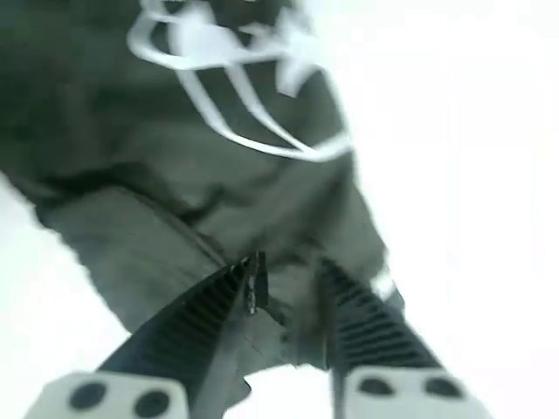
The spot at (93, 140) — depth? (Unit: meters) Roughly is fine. 0.18
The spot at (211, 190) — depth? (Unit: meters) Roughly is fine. 0.19
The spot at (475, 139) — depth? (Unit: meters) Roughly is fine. 0.21
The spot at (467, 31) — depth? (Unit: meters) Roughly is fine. 0.19
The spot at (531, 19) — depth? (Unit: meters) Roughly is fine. 0.20
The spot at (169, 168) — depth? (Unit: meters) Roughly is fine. 0.18
